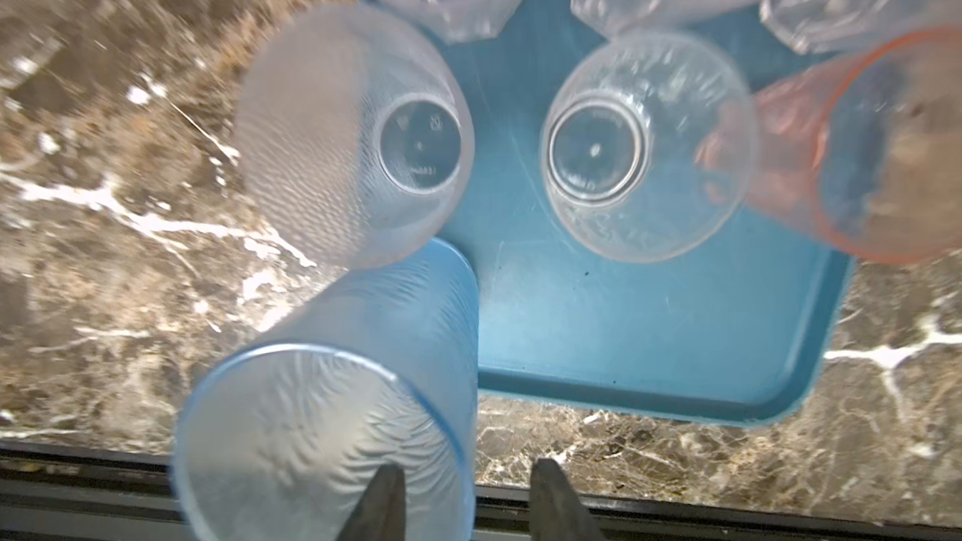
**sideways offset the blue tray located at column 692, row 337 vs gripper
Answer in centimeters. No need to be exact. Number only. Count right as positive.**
+13

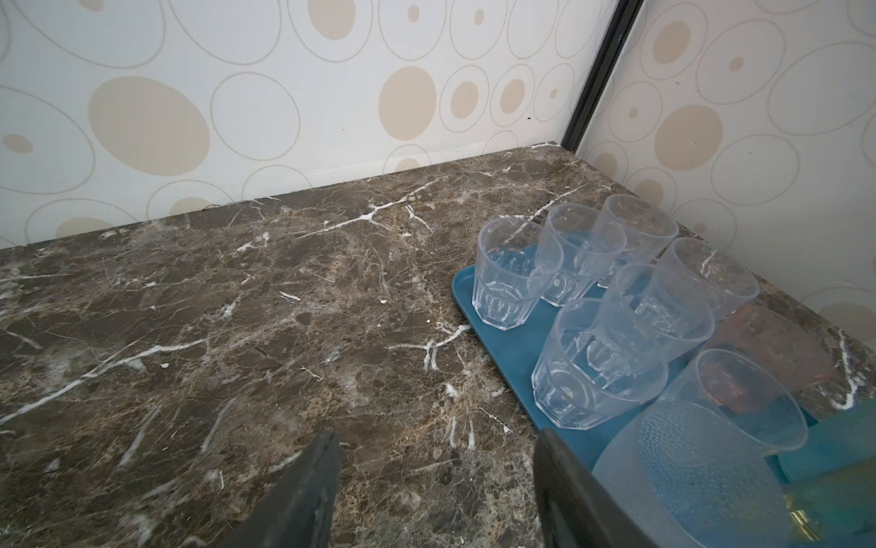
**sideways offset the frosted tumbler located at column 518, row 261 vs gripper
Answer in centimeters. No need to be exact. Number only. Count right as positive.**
+10

